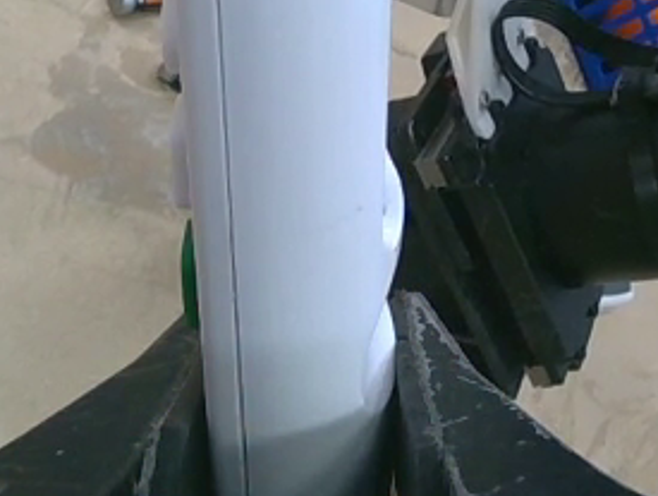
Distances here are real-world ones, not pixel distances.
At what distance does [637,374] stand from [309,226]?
0.453 meters

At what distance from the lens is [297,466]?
0.099 meters

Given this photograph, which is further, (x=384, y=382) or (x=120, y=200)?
(x=120, y=200)

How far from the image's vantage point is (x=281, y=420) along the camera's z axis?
9.6 centimetres

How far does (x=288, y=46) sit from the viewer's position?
0.242 ft

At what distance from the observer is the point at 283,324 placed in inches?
3.51

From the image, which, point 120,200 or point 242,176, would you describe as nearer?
point 242,176

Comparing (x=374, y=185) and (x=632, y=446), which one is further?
(x=632, y=446)

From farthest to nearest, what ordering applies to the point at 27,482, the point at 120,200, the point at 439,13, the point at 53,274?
1. the point at 120,200
2. the point at 53,274
3. the point at 439,13
4. the point at 27,482

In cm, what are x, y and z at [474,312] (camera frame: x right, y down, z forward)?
(4.3, 1.9, 27.5)

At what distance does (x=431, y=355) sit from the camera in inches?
4.42

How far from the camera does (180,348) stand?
114mm

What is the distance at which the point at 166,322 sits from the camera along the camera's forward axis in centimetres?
30.8

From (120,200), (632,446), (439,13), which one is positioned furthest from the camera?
(632,446)

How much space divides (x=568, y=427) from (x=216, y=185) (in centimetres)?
38.8

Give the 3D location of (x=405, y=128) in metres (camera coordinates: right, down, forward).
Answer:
(0.021, -0.033, 0.255)

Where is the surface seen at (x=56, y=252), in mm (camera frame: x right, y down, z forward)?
(-83, 1, 289)

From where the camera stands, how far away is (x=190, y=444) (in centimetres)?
9.4

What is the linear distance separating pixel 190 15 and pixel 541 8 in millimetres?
198

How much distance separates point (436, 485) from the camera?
0.079 meters

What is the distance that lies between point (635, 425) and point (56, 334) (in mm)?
316
